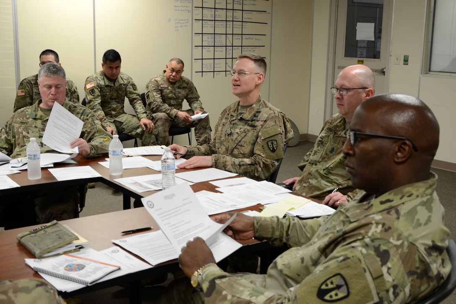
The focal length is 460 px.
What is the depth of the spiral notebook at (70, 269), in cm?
150.7
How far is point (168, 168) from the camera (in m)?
2.568
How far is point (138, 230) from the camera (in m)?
1.853
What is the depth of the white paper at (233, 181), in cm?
260.7
